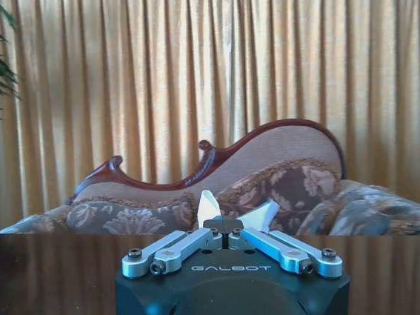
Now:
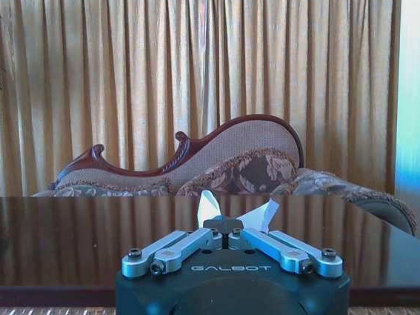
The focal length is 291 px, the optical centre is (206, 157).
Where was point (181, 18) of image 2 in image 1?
[204, 17]
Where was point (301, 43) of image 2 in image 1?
[339, 37]
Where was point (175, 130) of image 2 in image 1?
[200, 139]
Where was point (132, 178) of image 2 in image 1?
[152, 192]
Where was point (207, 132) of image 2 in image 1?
[235, 140]
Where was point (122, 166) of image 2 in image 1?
[144, 179]
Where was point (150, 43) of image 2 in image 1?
[171, 45]
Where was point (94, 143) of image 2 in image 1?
[114, 154]
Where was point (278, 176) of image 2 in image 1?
[317, 190]
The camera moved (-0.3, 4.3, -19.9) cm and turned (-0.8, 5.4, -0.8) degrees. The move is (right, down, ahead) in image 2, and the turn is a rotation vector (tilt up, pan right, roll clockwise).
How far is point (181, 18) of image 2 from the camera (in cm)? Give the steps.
In image 1: (204, 17)
Lens distortion: small
With the camera's turn undone = (204, 17) rotated by (0.8, -5.4, 0.8) degrees = (178, 11)
Disparity in y = 11 - 18 = -7 px, too small to triangulate
Depth ≈ 236.5 cm
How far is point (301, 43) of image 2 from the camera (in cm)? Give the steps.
In image 1: (339, 37)
Lens distortion: small
With the camera's turn undone = (339, 37) rotated by (0.8, -5.4, 0.8) degrees = (309, 38)
Disparity in x = 309 - 301 = 8 px, too small to triangulate
Depth ≈ 240.5 cm
